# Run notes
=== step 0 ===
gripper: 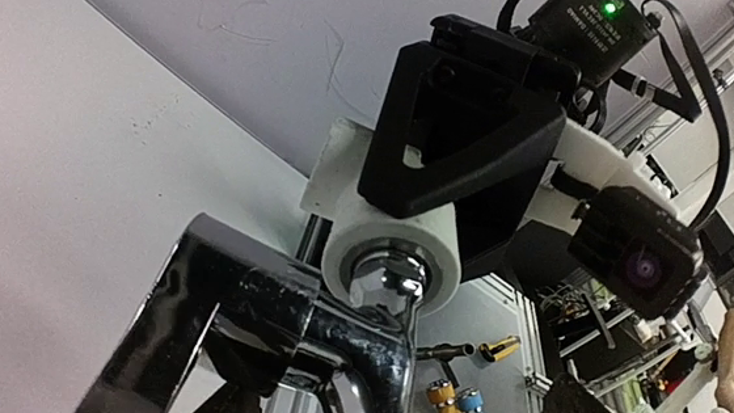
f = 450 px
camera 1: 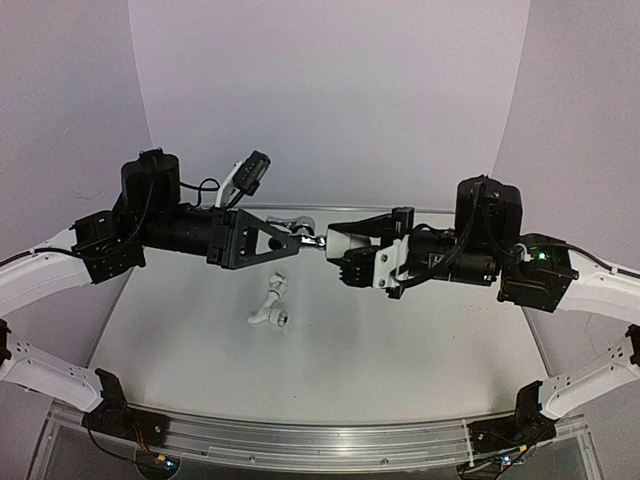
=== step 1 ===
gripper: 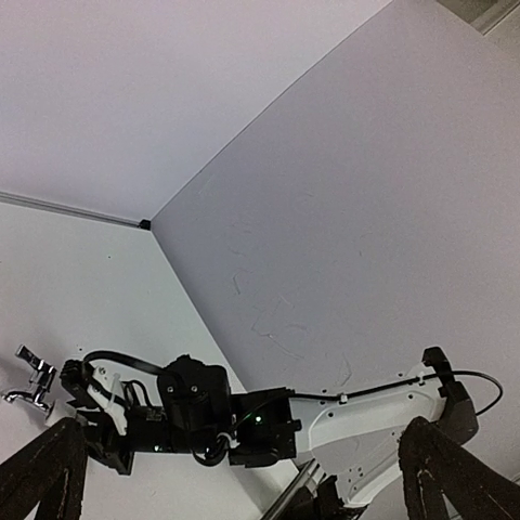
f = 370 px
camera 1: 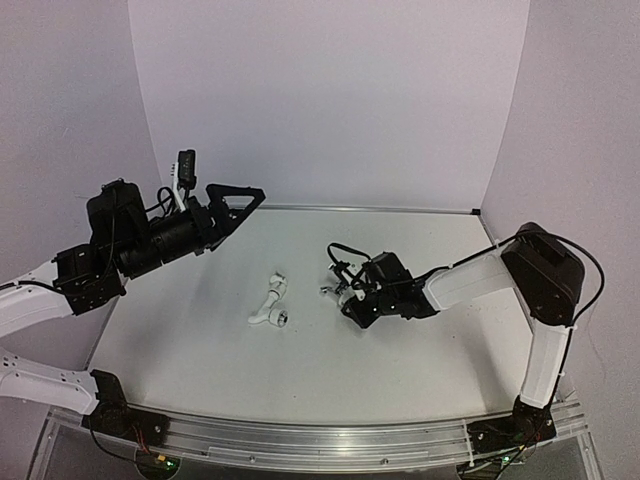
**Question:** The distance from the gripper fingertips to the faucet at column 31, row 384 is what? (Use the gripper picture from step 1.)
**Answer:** approx. 42.0 cm

